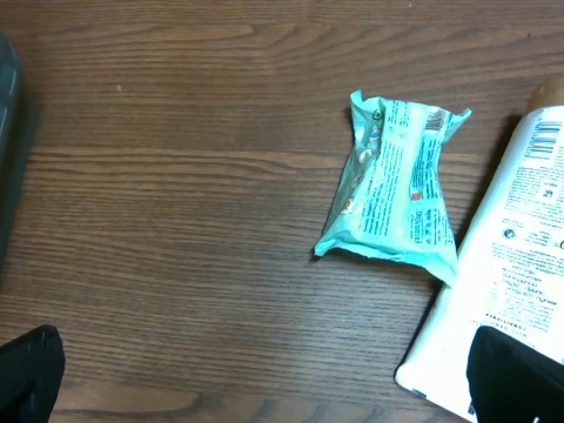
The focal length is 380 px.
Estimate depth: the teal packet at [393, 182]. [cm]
The teal packet at [393, 182] sits about 23.4 centimetres away.

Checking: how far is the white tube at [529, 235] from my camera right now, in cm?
Roughly 21.8 centimetres from the viewpoint.

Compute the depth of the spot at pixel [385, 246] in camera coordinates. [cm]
Depth: 22.1 centimetres.

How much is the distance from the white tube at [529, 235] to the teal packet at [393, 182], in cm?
Just about 7.8 centimetres.

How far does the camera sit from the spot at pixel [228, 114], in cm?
It's 28.9 centimetres away.

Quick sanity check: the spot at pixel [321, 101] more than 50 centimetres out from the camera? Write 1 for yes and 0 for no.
0

